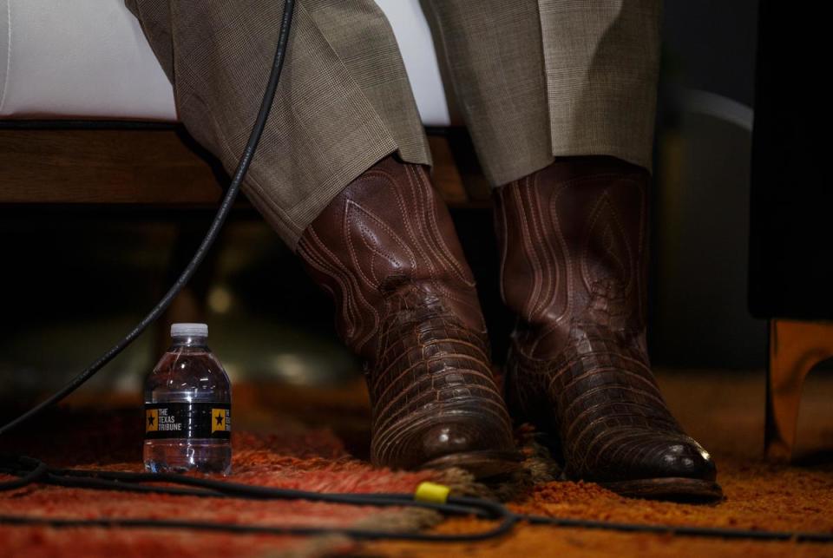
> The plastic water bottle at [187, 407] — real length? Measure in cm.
11.7
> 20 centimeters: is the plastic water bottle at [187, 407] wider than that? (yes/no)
no
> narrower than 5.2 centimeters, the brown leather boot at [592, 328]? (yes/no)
no
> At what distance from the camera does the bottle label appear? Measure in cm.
100.4
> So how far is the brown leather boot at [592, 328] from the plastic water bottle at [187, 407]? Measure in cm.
32.6
